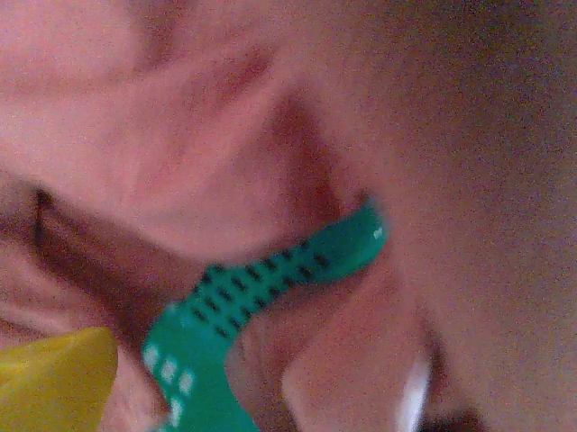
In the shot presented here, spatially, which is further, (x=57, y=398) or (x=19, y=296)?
(x=19, y=296)

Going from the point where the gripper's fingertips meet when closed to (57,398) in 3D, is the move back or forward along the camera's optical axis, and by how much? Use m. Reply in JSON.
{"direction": "back", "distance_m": 0.023}

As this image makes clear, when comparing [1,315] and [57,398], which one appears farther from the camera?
[1,315]

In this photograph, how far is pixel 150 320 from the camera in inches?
6.88

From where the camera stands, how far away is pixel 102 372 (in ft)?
0.28

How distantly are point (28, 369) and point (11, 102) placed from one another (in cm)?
10.4

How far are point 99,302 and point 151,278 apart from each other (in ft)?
0.09

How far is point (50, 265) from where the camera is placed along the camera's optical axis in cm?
16.2

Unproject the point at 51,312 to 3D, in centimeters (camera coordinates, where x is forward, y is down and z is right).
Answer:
(16.0, 4.6, -11.0)

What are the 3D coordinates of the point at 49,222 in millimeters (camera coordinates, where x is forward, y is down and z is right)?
(160, 4, -111)

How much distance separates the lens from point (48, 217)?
16.0cm

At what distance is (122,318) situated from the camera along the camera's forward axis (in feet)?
0.56

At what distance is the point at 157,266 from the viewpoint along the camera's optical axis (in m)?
0.16

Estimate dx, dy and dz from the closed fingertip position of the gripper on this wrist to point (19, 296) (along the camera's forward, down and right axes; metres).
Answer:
(0.065, 0.003, -0.124)

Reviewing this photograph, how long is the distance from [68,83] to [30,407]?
0.342 feet

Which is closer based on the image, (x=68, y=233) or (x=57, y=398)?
(x=57, y=398)

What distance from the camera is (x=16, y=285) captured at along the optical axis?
0.516ft

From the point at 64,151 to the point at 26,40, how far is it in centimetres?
3.8

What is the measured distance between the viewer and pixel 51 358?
72 millimetres

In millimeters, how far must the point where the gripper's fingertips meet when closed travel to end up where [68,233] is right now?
126

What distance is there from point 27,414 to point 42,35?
0.388 feet

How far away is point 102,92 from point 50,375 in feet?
0.30

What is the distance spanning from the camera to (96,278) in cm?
16.5

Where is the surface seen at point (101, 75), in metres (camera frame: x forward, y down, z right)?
(0.119, -0.047, -0.065)
